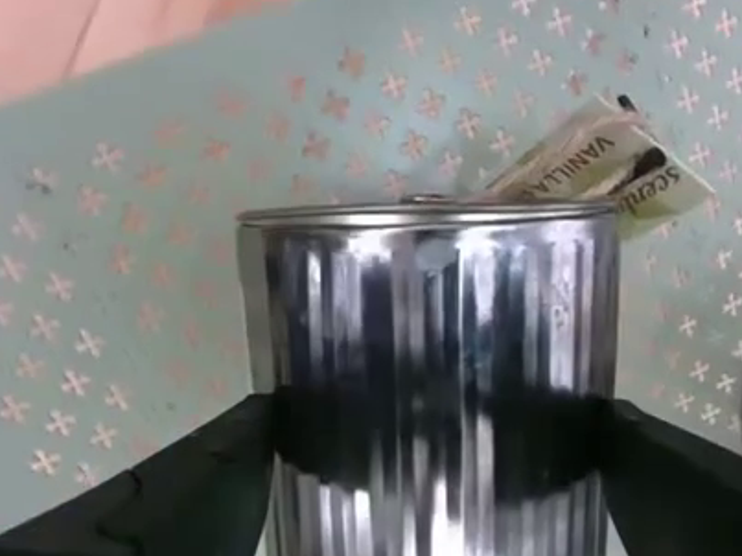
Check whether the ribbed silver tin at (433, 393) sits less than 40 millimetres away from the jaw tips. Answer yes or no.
Yes
